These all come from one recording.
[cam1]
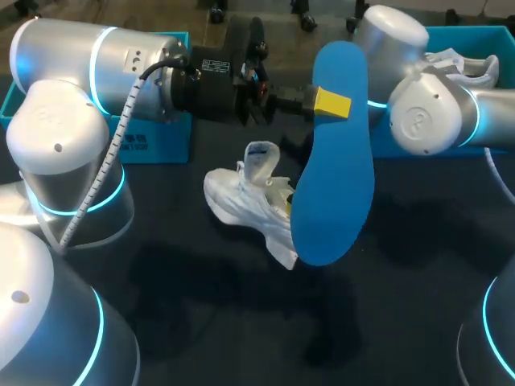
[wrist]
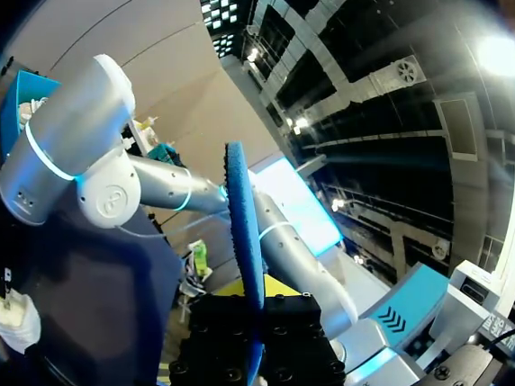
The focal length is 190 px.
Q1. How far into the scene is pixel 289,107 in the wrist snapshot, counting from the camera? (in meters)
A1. Roughly 6.90 m.

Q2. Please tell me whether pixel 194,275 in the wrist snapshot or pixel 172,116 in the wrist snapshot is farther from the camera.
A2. Looks like pixel 172,116 in the wrist snapshot.

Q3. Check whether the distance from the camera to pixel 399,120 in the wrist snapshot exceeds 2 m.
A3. Yes.

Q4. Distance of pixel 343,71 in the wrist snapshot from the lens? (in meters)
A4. Roughly 3.97 m from the viewpoint.

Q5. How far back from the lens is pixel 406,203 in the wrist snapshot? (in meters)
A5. Pixel 406,203 in the wrist snapshot sits about 4.41 m away.

